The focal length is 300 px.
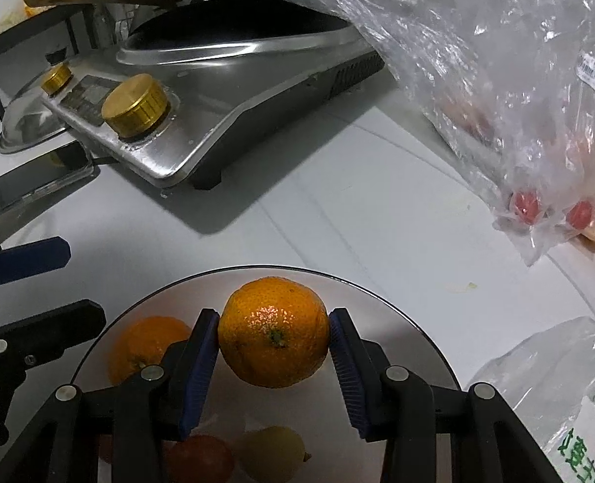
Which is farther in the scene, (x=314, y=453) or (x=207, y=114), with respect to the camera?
(x=207, y=114)

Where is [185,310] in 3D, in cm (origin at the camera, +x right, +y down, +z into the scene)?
(-5.2, 3.3, 13.2)

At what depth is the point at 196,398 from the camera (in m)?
0.075

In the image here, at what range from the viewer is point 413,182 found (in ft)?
0.763

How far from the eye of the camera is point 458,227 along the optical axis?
8.03 inches

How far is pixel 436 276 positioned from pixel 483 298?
3.7cm

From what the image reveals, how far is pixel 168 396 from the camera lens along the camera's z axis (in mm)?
69

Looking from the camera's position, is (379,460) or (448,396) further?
(379,460)

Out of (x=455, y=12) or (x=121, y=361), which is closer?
(x=121, y=361)

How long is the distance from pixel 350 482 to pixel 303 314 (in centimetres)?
8.2

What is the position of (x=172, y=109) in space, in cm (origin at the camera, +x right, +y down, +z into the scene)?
(-7.2, -7.8, 15.5)

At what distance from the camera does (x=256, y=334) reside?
0.330ft

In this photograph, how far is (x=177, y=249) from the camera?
0.607 ft

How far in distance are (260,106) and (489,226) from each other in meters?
0.191

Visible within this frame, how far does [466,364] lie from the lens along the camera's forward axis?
142mm

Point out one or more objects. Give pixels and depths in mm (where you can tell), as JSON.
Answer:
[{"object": "clear plastic bag", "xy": [514, 78]}, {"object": "printed bag", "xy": [592, 416]}, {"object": "white plate", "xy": [381, 303], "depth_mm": 130}, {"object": "red fruit", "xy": [200, 463], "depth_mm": 85}, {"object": "small yellow-green fruit", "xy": [276, 455], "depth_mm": 93}]

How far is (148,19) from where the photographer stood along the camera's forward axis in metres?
0.263

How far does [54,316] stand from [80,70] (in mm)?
313
